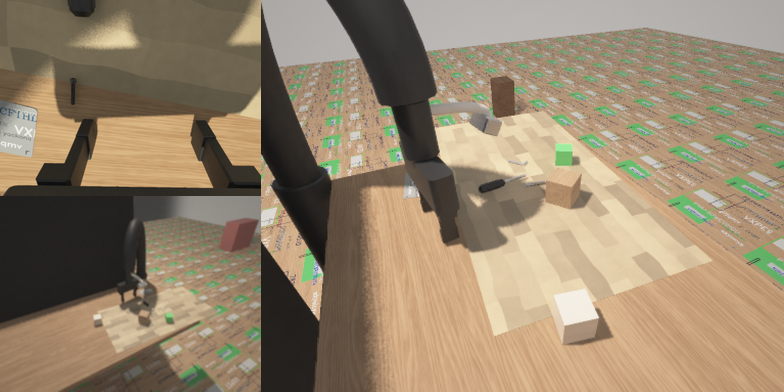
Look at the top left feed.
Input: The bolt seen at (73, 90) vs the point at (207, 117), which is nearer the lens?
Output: The bolt seen at (73, 90) is closer.
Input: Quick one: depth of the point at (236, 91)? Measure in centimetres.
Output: Depth: 14.2 centimetres.
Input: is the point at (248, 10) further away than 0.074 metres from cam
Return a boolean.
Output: true
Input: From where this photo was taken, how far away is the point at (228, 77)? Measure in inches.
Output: The camera is 5.4 inches from the point at (228, 77).
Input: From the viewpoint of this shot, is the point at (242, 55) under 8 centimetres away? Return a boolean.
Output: false
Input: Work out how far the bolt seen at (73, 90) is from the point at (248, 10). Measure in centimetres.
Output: 12.9 centimetres or so.
